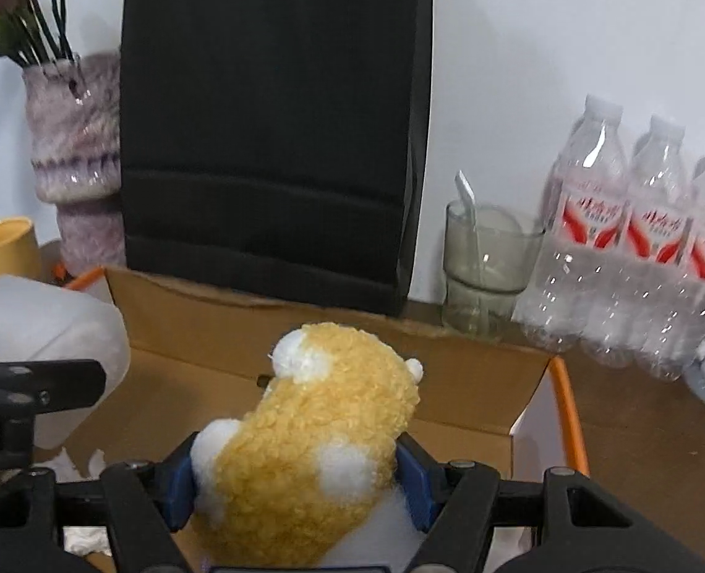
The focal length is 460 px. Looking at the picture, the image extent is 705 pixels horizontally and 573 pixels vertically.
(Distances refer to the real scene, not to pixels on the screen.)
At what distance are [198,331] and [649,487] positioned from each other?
34.6 cm

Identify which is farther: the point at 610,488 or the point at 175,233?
the point at 175,233

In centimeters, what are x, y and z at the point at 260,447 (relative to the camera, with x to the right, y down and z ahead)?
(-2.3, 4.0, 10.9)

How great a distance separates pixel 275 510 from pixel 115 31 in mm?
538

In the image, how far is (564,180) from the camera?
337mm

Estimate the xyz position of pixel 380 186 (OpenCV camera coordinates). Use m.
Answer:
(0.019, -0.067, 0.306)

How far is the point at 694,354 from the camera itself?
364mm

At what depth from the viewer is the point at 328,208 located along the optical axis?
1.074ft

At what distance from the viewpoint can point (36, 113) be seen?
343mm

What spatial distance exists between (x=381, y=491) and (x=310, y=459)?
0.069ft

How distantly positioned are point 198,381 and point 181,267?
119mm

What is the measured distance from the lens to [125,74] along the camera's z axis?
1.071ft

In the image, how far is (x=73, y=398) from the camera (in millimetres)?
129

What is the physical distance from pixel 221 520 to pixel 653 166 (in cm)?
39.2

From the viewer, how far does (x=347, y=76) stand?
0.930 ft

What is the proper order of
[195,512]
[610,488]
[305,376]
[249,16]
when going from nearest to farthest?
[195,512] < [305,376] < [610,488] < [249,16]

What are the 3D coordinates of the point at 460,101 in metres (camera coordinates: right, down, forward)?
(0.098, -0.165, 0.378)

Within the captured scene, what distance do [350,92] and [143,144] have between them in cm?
18.5

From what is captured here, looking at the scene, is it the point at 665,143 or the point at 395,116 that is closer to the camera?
the point at 395,116

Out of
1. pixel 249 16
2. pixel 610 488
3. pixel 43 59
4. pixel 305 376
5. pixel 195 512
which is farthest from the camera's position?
pixel 43 59

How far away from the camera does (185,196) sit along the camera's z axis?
0.361 meters

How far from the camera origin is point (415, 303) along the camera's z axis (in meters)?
0.451

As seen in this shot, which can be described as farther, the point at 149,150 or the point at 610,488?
the point at 149,150
